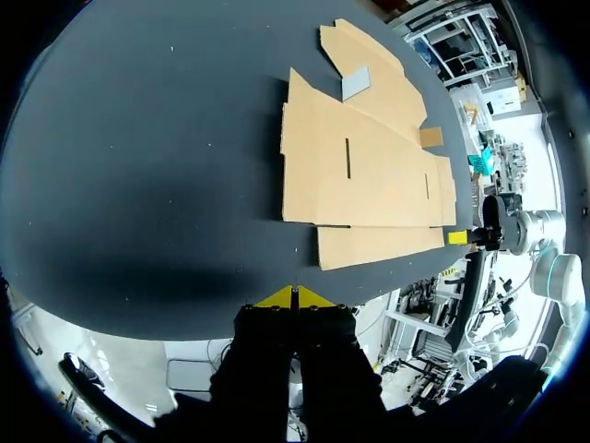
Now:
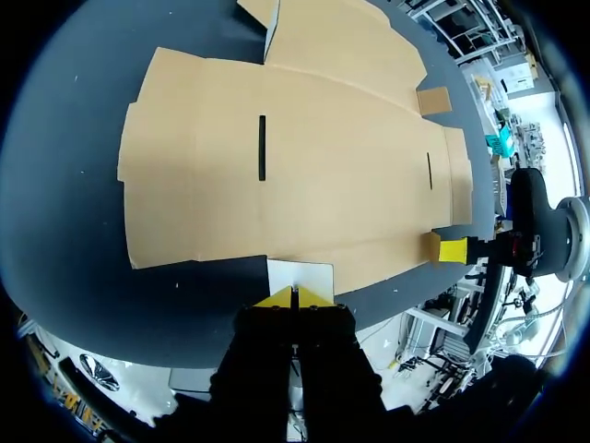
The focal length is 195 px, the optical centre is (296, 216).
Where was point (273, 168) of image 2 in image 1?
[354, 172]
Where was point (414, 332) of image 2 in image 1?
[396, 335]
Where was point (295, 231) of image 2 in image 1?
[364, 216]
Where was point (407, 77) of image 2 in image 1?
[413, 118]
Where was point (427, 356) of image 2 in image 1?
[409, 358]
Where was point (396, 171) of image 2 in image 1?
[409, 185]
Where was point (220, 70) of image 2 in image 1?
[321, 102]
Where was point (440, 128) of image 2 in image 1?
[433, 157]
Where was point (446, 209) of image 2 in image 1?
[438, 213]
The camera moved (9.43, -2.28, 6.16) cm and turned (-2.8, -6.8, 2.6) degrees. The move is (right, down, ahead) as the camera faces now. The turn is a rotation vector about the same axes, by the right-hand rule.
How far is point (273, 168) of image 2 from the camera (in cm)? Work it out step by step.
Match in image 1: (354, 172)
Lens distortion: small
Without the rotation = (354, 172) rotated by (2.8, 6.8, -2.6) degrees = (379, 156)
Shift in x = 379 - 273 = 106 px
Pixels from centre = 379 - 296 = 83 px
Depth = (focal length * move right - pixels from centre * move ahead) / shift = (195 * 9.43 - 83 * 6.16) / 106 = (1838.85 - 511.28) / 106 = 1327.57 / 106 = 12.5 cm
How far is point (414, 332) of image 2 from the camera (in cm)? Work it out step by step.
Match in image 1: (396, 335)
Lens distortion: too large to triangulate
Depth by eye ~ 121.4 cm
